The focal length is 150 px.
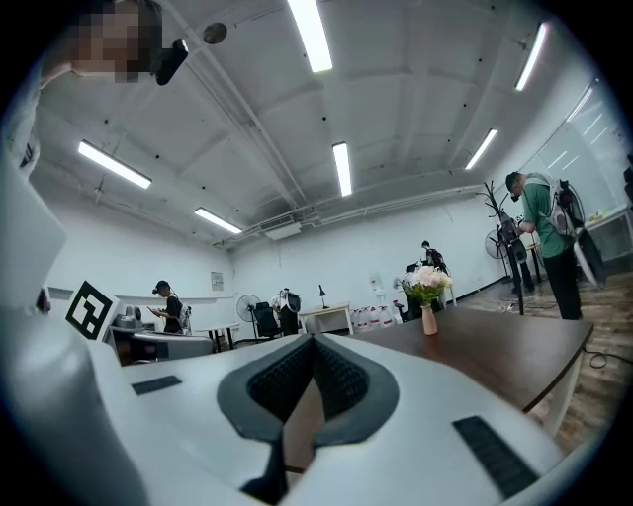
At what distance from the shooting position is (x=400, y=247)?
3.302 meters

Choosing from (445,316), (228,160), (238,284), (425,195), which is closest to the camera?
(445,316)

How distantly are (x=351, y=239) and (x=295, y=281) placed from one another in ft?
5.865

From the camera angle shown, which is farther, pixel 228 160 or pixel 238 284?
pixel 238 284

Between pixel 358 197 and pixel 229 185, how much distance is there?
304.6 centimetres

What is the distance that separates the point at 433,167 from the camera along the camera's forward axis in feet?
10.571

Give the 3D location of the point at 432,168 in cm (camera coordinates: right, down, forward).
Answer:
(334.5, -261.6, 328.8)

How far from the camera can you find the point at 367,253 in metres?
3.484

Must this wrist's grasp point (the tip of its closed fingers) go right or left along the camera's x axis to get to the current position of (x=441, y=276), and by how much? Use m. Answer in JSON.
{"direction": "right", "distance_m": 0.478}

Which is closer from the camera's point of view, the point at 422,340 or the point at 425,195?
the point at 422,340

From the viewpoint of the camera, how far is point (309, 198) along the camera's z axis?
3645 mm

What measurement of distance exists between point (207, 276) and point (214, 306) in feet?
2.726

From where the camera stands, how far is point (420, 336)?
52.3 centimetres

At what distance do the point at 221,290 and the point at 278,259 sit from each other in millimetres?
1872

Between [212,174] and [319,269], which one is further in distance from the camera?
[319,269]

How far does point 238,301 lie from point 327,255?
107.39 inches

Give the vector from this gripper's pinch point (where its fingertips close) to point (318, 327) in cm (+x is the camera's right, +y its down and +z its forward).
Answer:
(6.3, 161.6, 334.4)

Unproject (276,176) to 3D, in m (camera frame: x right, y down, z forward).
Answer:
(-0.735, -1.513, 2.486)

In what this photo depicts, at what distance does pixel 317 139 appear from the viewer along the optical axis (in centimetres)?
224.4

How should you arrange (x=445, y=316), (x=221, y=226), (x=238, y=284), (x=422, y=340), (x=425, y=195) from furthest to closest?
(x=238, y=284) → (x=221, y=226) → (x=425, y=195) → (x=445, y=316) → (x=422, y=340)

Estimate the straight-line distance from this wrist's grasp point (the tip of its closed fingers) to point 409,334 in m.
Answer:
0.718

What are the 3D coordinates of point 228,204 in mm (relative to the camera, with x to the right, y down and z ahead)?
(-1971, -1238, 2977)

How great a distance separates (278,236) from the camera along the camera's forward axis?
3.895 metres

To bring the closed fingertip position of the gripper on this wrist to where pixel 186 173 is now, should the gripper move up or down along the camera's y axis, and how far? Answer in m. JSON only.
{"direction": "up", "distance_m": 1.542}

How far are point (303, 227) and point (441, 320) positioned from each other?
3.829 m

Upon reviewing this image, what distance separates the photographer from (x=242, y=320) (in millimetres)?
3947

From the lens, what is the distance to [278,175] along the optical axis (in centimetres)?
273.0
